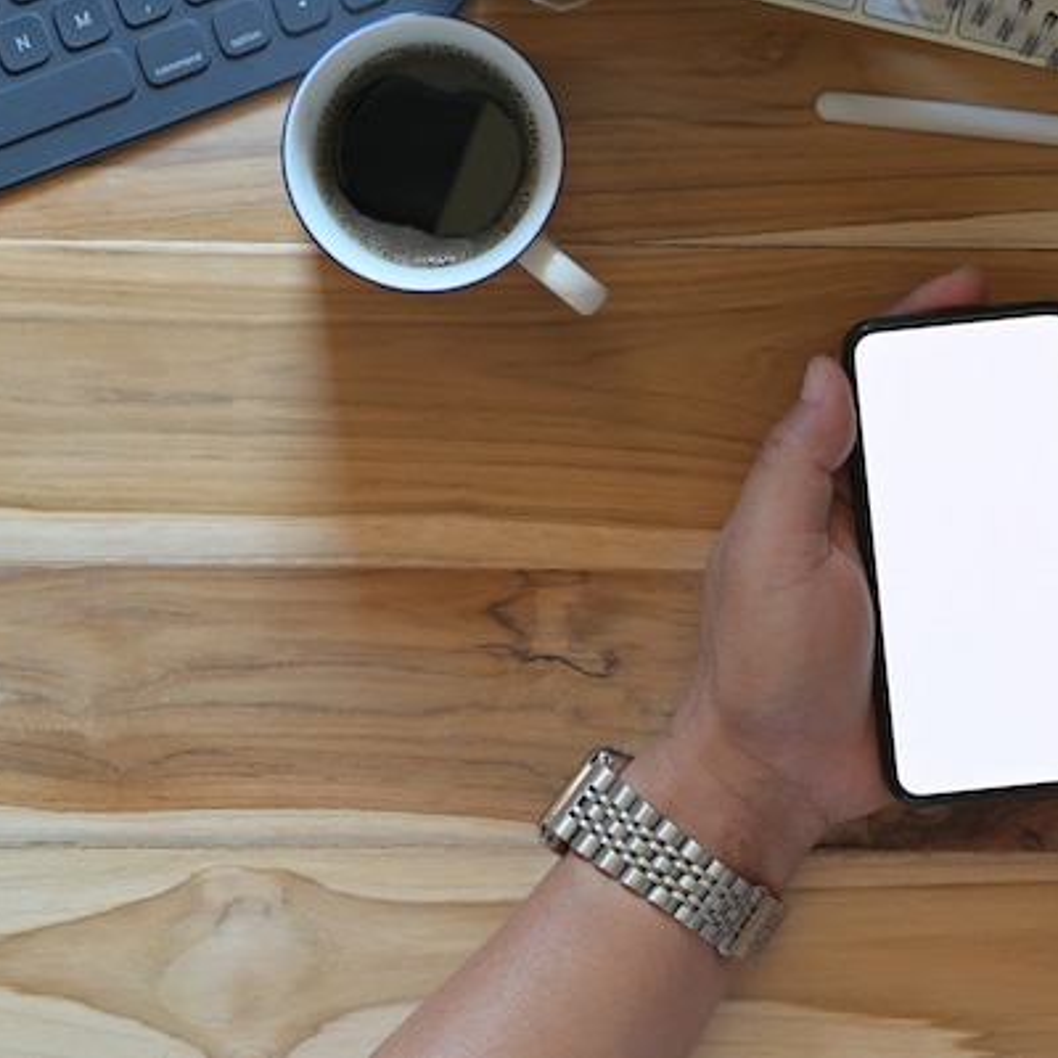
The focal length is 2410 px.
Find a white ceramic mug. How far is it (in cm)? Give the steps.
Location: (368, 231)
Edges: (305, 75), (604, 292)
Size in the image = √((604 − 305)² + (292 − 75)²) = 369 px
True size ≈ 10.5 cm
Depth = focal length × true size ÷ size in the image = 2410 × 10.5 ÷ 369 = 68.6 cm
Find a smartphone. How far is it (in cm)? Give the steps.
Location: (982, 548)
Edges: (966, 310), (1003, 786)
Size in the image = √((1003 − 966)² + (786 − 310)²) = 477 px
True size ≈ 14.5 cm
Depth = focal length × true size ÷ size in the image = 2410 × 14.5 ÷ 477 = 73.3 cm
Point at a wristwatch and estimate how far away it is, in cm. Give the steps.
Location: (657, 858)
Edges: (567, 789), (765, 940)
Size in the image = √((765 − 567)² + (940 − 789)²) = 249 px
True size ≈ 7.4 cm
Depth = focal length × true size ÷ size in the image = 2410 × 7.4 ÷ 249 = 71.6 cm
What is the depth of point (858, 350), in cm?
72.3
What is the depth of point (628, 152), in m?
0.727
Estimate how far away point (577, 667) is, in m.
0.734
